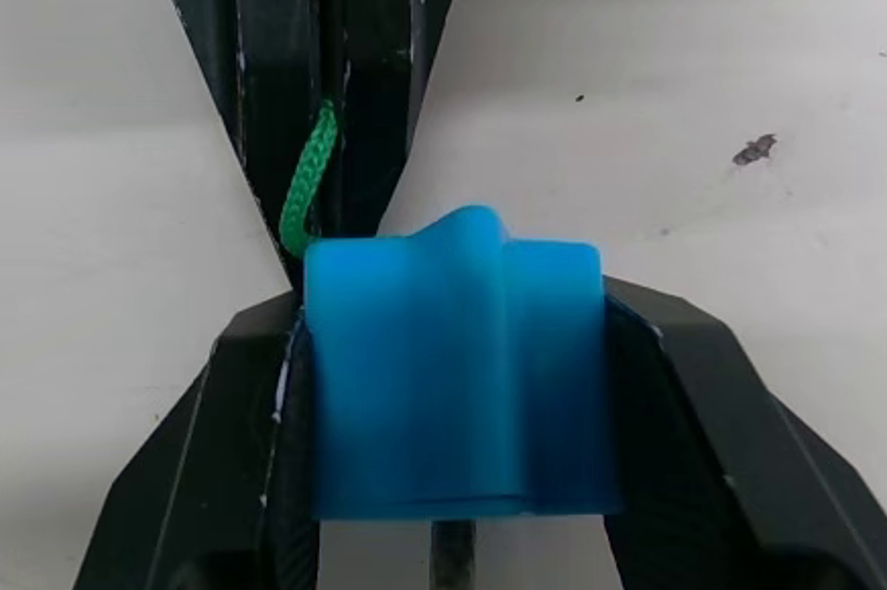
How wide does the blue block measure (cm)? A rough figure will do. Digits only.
3
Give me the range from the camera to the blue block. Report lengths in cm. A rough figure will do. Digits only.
8
